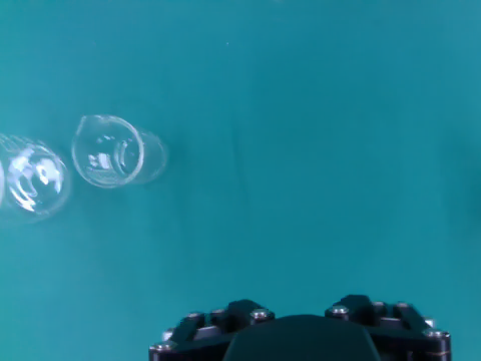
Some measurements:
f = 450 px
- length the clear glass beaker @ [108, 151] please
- 99 mm
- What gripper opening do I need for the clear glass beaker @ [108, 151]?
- 69 mm
